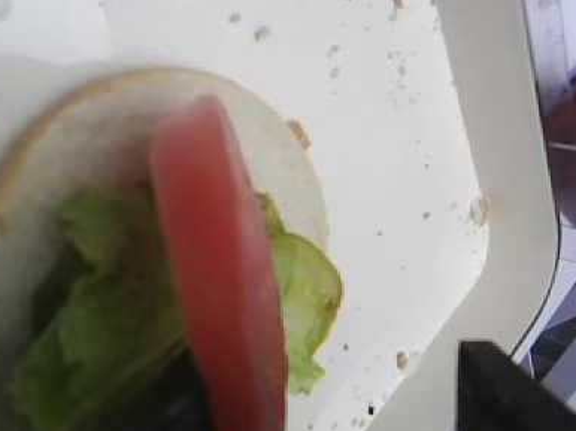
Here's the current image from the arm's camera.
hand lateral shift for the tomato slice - 19 mm left.
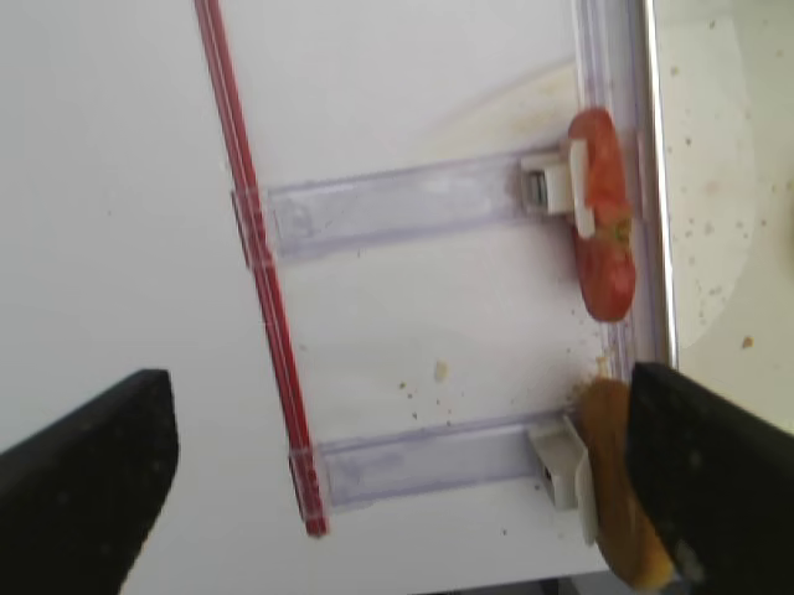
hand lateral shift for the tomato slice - 84 mm right.
